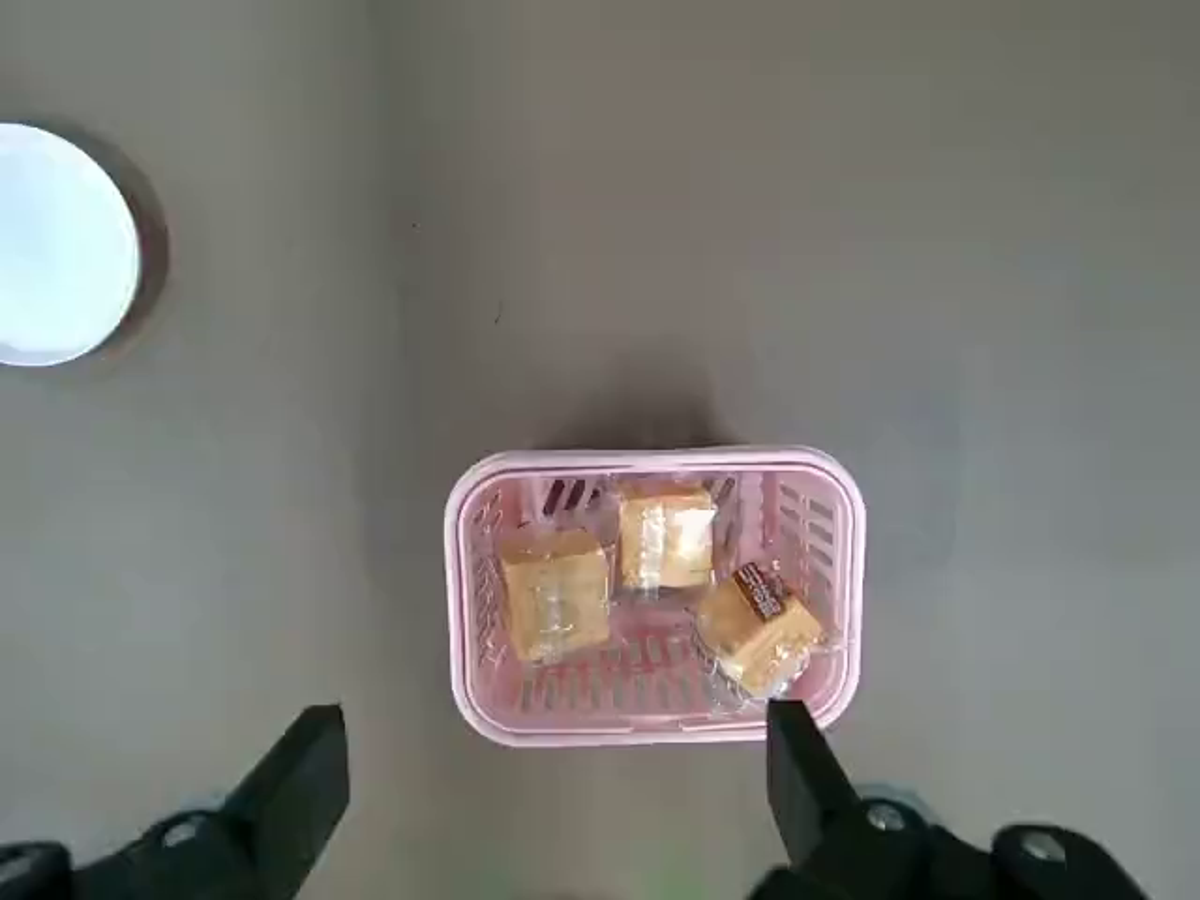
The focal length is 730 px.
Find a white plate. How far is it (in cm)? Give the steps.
Position in the image: (68, 233)
Edges: (70, 143), (70, 359)
Size in pixels = 359 - 143 = 216 px
Real size: about 16.5 cm
Distance = focal length * real size / size in pixels = 730 * 16.5 / 216 = 55.8 cm
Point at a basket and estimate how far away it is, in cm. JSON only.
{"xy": [790, 505], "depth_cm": 58.7}
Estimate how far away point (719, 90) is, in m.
0.567
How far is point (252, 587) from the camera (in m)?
0.621
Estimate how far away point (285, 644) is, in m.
0.629
